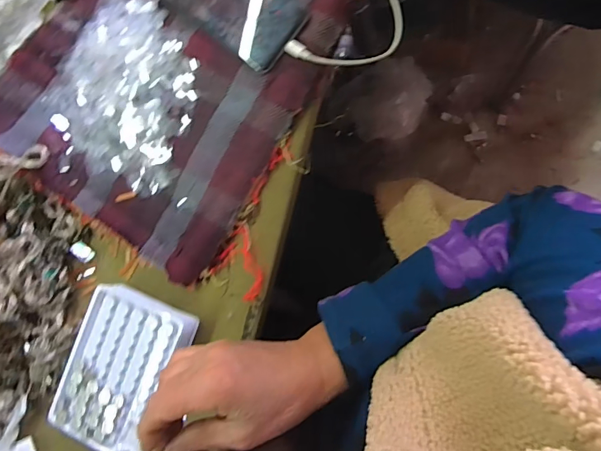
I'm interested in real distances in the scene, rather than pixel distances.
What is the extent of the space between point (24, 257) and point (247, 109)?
0.247m

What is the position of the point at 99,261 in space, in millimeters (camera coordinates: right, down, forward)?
(-202, 34, 463)

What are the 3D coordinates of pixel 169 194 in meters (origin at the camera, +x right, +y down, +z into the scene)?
(-0.124, -0.031, 0.428)

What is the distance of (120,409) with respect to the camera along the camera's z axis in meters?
0.410

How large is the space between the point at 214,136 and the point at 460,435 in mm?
311

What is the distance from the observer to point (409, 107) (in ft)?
2.730

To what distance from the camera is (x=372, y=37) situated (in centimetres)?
101.6

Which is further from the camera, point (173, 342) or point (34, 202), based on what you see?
point (34, 202)

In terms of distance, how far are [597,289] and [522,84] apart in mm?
982

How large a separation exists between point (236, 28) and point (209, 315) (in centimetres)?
27.3

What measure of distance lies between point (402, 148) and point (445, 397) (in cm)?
89.0

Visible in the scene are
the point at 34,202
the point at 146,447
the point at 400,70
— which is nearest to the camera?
the point at 146,447

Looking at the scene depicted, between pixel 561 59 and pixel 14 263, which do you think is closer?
pixel 14 263

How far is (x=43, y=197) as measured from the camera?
46.1cm

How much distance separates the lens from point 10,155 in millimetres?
423

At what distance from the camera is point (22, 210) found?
0.446 m

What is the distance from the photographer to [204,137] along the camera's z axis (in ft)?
1.382

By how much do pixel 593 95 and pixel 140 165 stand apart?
1.068m

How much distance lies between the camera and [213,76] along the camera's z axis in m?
0.423

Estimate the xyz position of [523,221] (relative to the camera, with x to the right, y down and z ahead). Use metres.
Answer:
(0.165, -0.004, 0.323)

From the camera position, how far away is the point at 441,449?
0.787ft

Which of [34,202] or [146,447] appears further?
[34,202]

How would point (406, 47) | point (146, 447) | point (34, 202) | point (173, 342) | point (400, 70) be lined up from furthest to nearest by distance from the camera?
1. point (406, 47)
2. point (400, 70)
3. point (34, 202)
4. point (173, 342)
5. point (146, 447)
